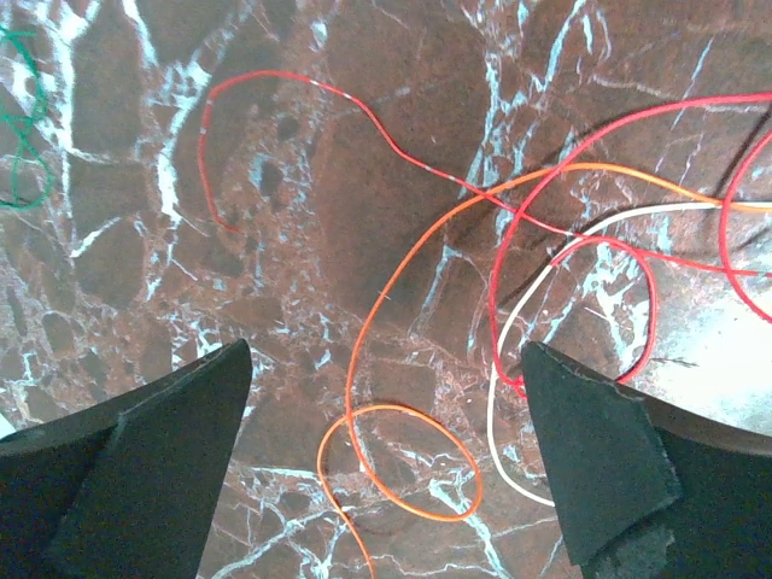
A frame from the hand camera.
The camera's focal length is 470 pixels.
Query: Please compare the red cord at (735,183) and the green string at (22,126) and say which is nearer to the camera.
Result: red cord
